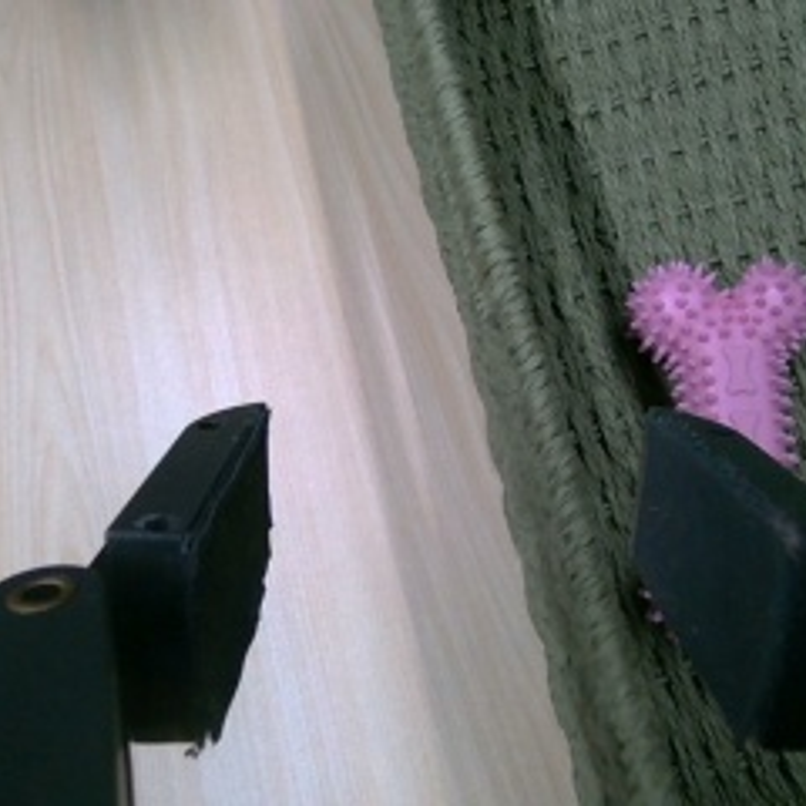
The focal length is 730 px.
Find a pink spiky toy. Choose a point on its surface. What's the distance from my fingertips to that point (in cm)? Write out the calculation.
Where the fingertips would meet: pixel (439, 445), depth ≈ 11.2 cm
Pink spiky toy: pixel (733, 357), depth ≈ 21.9 cm
Forward = object depth - fingertip depth = 21.9 - 11.2 = 10.7 cm
Right of the fingertips ≈ 9.7 cm
Down from the fingertips ≈ -2.0 cm
Distance = sqrt(forward^2 + right^2 + down^2) = sqrt(10.7^2 + 9.7^2 + (-2.0)^2) = 14.6 cm
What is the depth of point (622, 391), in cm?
24.9
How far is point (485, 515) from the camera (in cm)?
25.1
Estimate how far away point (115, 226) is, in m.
0.308
